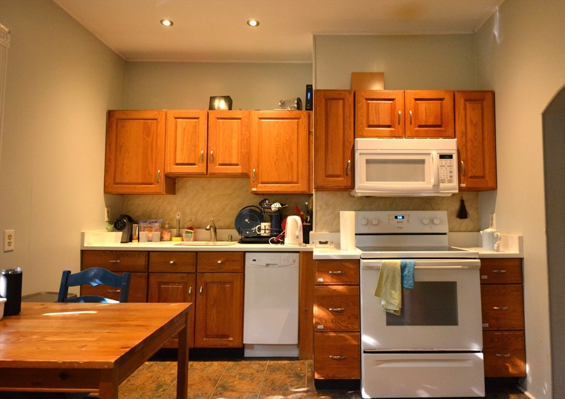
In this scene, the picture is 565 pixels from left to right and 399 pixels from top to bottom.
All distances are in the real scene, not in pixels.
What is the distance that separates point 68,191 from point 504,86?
3.26 meters

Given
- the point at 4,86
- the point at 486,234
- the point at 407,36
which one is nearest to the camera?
the point at 4,86

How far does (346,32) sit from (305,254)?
1.87m

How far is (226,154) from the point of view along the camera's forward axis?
9.89ft

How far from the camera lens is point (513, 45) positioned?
7.64 feet

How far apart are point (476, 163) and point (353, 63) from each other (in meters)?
1.26

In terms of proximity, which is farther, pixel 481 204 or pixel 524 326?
pixel 481 204

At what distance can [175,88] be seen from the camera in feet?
11.2

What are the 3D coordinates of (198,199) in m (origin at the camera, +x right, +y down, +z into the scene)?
(-0.80, 0.00, 3.31)

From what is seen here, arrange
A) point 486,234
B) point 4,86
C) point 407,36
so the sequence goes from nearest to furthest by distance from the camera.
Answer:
point 4,86, point 486,234, point 407,36

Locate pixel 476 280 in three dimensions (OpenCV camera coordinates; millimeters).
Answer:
(1197, 501, 2141)

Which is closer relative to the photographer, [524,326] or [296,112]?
[524,326]

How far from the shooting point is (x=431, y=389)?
2.09 m

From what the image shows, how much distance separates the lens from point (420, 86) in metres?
2.92

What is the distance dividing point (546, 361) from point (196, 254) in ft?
7.75

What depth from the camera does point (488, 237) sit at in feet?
8.08

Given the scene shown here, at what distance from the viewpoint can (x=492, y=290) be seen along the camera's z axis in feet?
7.38

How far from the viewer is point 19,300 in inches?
52.6

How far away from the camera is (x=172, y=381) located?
7.64 ft

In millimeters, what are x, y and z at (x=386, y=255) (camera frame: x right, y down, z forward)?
(652, 349, 2172)

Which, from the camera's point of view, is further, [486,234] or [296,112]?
[296,112]

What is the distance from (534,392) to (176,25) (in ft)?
11.7

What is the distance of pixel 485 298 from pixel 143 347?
83.4 inches
